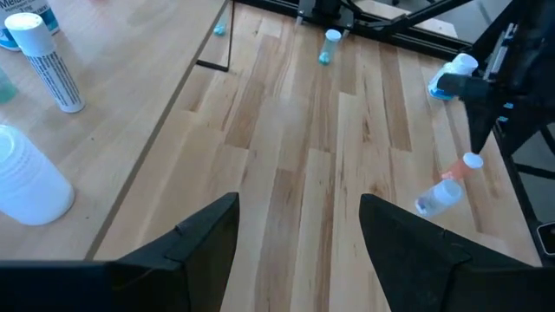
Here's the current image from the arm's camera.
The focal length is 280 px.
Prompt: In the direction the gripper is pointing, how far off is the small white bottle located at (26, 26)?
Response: It's 8.2 centimeters.

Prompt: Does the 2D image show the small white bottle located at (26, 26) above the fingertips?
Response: Yes.

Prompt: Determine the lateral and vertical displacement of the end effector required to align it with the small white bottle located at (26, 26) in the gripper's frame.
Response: The gripper should go 15.8 centimeters to the left and 7.2 centimeters up.

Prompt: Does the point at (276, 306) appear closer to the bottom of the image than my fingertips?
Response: Yes.

